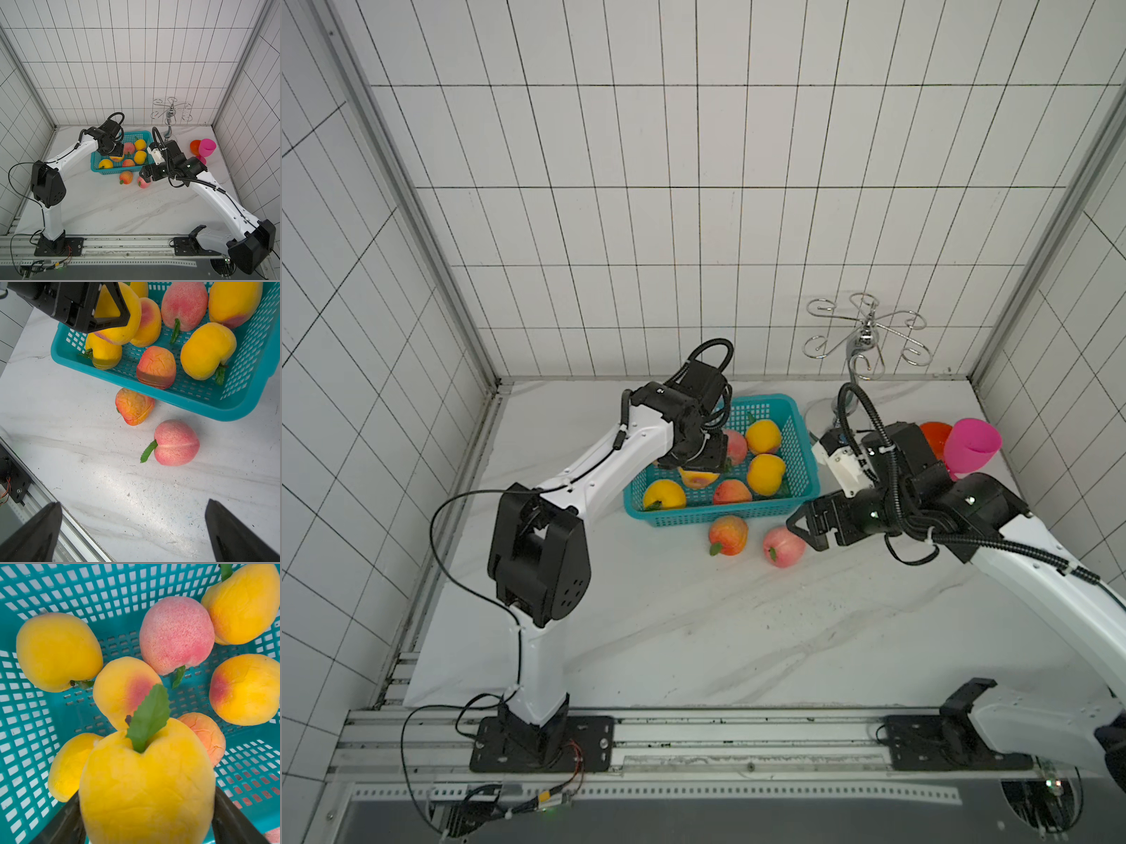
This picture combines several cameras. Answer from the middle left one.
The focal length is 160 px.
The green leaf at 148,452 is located 6 inches from the end effector's fingertips.
